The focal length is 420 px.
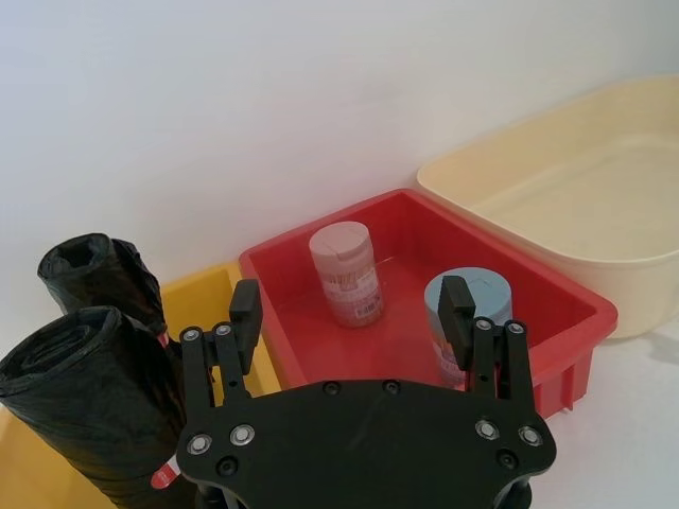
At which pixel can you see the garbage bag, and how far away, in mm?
(89,392), 153 mm

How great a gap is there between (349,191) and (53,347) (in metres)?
0.32

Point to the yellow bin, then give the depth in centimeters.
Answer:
(203, 292), 38.3 centimeters

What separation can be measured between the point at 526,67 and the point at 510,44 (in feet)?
0.13

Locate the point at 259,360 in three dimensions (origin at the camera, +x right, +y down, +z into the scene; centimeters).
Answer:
(-5.1, 6.7, 26.8)

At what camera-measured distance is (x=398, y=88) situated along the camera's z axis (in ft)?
1.40

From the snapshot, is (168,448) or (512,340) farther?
(168,448)

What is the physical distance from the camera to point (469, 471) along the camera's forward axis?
97 mm

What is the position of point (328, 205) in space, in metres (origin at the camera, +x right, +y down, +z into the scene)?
(-0.011, -0.053, 0.435)

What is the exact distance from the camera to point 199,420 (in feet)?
0.36

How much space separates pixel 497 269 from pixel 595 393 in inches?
4.15

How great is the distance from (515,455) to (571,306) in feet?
0.61

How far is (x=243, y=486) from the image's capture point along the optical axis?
0.10m

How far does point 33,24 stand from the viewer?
0.28 meters

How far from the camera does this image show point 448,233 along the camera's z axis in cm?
37.2

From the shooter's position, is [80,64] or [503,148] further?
[503,148]

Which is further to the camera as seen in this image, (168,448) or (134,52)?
(134,52)

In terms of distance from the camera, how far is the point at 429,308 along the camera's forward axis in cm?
25.5

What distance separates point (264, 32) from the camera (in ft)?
1.14
